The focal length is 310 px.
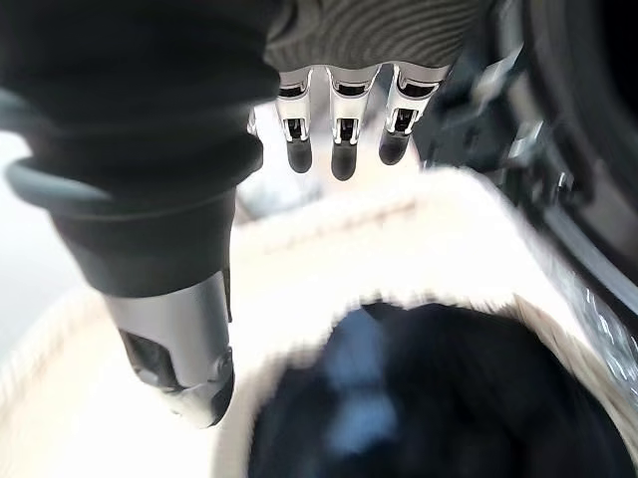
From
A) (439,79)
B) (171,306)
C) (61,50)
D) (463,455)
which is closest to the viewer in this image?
(61,50)

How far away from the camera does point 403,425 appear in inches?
5.80

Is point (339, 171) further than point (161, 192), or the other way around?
point (339, 171)

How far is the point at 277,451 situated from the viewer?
161mm

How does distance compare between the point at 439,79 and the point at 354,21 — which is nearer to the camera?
the point at 354,21

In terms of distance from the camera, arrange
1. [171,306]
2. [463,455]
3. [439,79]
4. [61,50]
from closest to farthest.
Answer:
[61,50] < [171,306] < [439,79] < [463,455]

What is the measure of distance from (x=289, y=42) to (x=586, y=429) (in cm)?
18.0

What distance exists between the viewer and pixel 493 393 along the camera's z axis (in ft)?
0.481

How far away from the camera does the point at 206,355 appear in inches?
3.08

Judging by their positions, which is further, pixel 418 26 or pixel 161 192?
pixel 418 26

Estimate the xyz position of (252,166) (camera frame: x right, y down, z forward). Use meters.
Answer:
(-0.010, -0.017, 0.062)

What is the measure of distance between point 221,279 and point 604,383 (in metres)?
0.179

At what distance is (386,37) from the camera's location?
0.077 m

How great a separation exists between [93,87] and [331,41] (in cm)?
5.7

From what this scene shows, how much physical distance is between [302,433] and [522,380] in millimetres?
107

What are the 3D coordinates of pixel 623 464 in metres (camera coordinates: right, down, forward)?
(0.126, 0.083, 0.120)

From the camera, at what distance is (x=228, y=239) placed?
0.071 meters

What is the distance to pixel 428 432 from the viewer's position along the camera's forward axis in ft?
0.475

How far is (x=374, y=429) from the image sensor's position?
0.485ft

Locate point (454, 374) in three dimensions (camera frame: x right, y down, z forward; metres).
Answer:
(0.076, 0.061, 0.159)

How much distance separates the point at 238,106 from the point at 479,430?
16.5 cm

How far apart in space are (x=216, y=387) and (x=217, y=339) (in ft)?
0.050

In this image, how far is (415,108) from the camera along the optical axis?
0.140 m
